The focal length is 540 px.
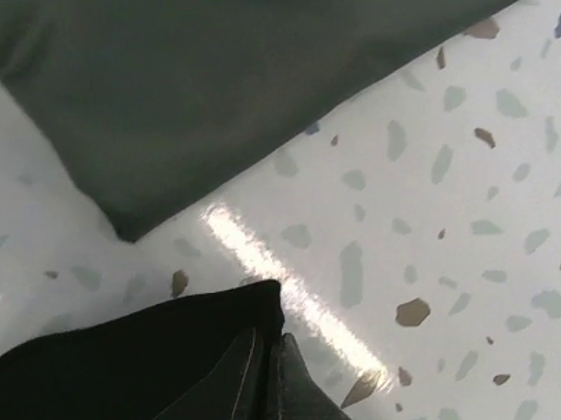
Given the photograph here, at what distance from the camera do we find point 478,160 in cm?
27.0

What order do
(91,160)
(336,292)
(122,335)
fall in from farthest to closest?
(336,292), (122,335), (91,160)

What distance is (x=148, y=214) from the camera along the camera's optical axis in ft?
0.704

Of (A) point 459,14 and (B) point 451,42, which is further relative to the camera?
(B) point 451,42

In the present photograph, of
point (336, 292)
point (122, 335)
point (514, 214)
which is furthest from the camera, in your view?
point (514, 214)

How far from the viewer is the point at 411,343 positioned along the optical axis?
26.5 cm

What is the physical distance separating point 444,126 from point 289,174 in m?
0.082

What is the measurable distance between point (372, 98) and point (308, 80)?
0.158 ft

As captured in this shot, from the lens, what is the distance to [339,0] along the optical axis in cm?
22.0

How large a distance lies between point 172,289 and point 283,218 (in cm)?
5.9

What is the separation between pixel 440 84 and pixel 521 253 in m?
0.098

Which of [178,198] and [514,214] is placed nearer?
[178,198]

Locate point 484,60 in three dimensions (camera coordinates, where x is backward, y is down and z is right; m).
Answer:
(-0.269, -0.074, 0.101)

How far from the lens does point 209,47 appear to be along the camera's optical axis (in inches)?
8.41

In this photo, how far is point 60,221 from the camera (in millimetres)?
225

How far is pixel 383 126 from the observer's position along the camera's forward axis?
0.844ft

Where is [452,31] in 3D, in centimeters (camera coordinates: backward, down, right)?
(-24.0, -7.8, 7.6)

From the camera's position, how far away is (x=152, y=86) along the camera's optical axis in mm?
210

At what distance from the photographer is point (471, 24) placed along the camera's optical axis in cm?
24.5

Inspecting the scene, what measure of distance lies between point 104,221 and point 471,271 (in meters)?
0.179

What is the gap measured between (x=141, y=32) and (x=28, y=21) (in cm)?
3.9

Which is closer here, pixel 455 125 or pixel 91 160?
pixel 91 160

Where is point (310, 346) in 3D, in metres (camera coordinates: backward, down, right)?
(-0.252, 0.065, 0.014)
